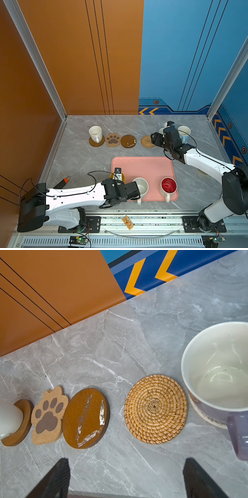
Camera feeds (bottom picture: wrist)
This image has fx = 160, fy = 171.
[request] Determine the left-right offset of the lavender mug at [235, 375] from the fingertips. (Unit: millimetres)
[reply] 150 to the right
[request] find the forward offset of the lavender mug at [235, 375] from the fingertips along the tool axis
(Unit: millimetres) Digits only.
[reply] 132
